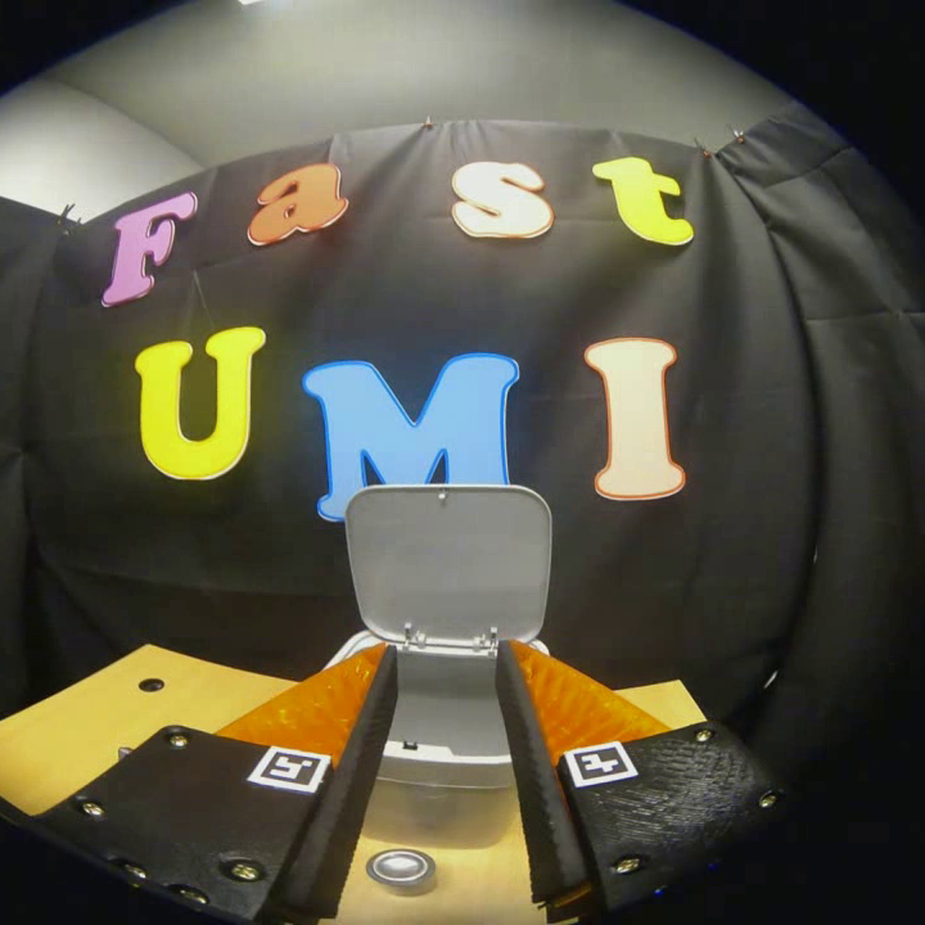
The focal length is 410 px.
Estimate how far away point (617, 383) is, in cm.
61.6
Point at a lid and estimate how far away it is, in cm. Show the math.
Pixel: (449, 541)
Opposite edges: (351, 563), (549, 563)
Size in the image = 549 − 351 = 198 px
Actual size ≈ 19.8 cm
Distance from the camera = focal length × actual size / size in the image = 410 × 19.8 / 198 = 41.0 cm
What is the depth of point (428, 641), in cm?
40.7
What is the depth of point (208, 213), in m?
0.60
